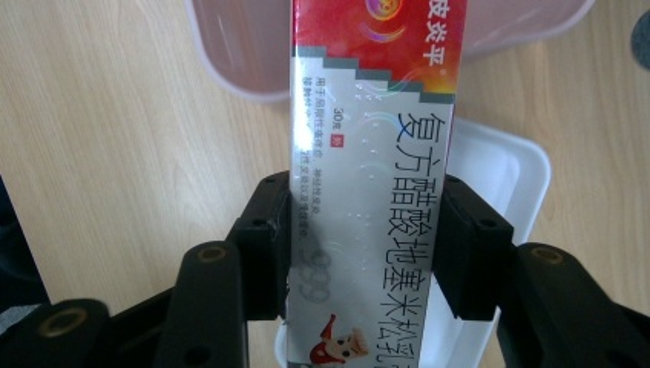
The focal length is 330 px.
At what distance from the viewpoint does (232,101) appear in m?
0.249

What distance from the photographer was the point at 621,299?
0.964 ft

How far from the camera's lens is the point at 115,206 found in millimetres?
255

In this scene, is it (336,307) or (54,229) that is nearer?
(336,307)

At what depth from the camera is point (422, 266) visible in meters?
0.080

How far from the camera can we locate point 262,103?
25.0cm

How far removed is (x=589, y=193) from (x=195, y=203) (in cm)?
32.2

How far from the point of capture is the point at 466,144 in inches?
10.40

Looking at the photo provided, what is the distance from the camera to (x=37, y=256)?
257mm

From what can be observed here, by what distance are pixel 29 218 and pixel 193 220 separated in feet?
0.405

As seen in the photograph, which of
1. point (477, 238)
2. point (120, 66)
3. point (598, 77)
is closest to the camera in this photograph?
point (477, 238)

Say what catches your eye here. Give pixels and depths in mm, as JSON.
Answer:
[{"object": "pink box", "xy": [246, 52], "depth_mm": 244}]

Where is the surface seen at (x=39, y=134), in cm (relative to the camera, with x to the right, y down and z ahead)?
(-21.1, -3.7, 24.5)

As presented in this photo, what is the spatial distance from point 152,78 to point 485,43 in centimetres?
25.1

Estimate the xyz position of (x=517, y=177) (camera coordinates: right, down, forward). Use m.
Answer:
(0.157, -0.005, 0.270)

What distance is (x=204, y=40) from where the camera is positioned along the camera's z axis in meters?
0.241
